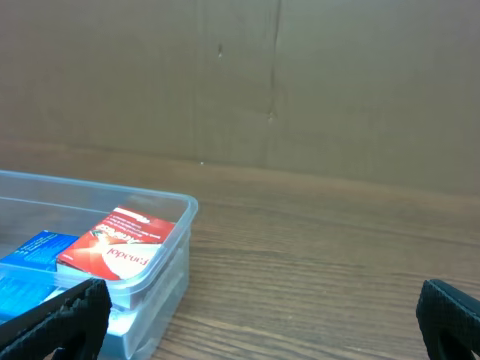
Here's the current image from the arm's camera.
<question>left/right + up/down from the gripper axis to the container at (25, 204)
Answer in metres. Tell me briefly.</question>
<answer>Move 0.269m left and 0.108m down.</answer>
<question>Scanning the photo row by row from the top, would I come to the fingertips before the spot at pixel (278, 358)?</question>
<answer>Yes.</answer>
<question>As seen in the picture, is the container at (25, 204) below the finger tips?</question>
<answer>No.</answer>
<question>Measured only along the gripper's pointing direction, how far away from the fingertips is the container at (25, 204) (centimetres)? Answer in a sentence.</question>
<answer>The fingertips would draw even with the container at (25, 204) after a forward move of 24.8cm.</answer>
